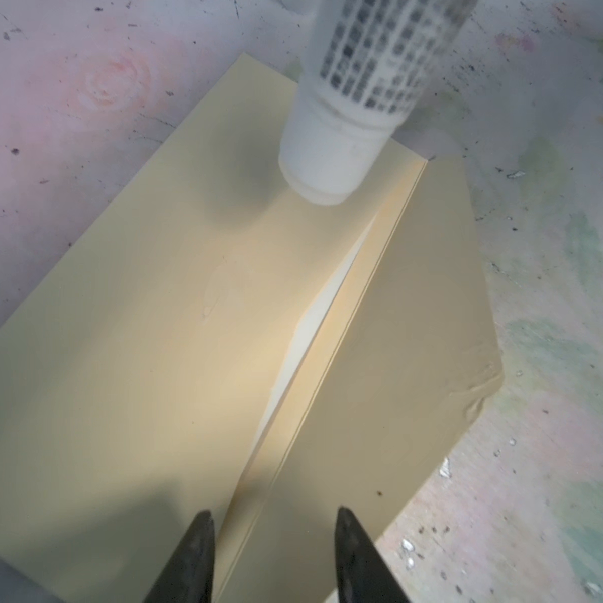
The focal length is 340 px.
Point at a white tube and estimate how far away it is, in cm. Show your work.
Location: (345, 131)
Edge pixels: (306, 47), (411, 111)
Size in pixels = √((411 − 306)² + (111 − 47)²) = 123 px
True size ≈ 2.4 cm
Distance = focal length × true size ÷ size in pixels = 340 × 2.4 ÷ 123 = 6.6 cm
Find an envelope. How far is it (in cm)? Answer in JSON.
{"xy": [114, 390], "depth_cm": 12.2}
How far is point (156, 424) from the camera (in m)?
0.120
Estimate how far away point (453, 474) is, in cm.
12.9
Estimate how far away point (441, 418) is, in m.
0.134
